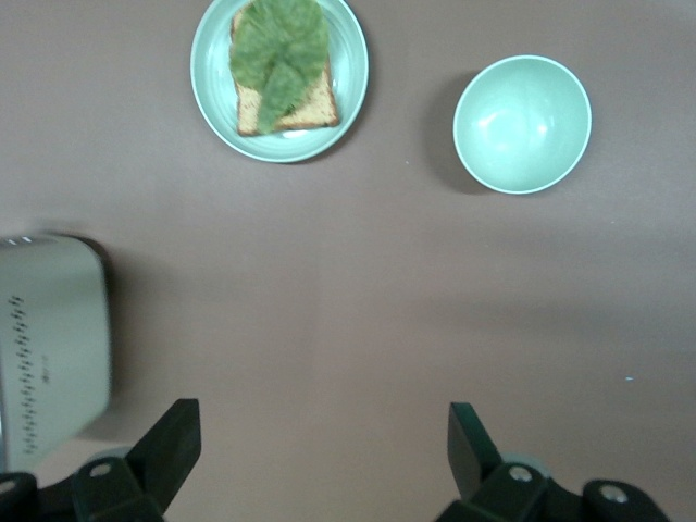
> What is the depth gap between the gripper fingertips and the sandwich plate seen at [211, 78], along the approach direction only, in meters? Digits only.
0.34
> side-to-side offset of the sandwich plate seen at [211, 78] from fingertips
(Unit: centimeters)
left by 15
